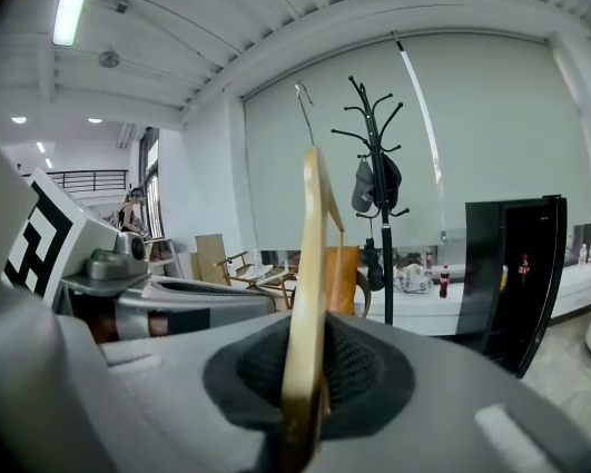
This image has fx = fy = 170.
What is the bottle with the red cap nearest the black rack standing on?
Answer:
A white ledge
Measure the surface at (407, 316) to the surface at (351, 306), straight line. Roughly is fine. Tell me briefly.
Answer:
Roughly 445 mm.
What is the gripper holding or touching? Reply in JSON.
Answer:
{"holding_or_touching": "wooden clothes hanger"}
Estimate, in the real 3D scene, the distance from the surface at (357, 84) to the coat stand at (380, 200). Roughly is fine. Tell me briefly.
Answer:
Roughly 1140 mm in a straight line.
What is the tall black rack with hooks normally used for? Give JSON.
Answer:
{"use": "hanging coats, hats and bags"}
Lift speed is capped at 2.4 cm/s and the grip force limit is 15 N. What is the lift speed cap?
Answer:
The lift speed is capped at 2.4 cm/s.
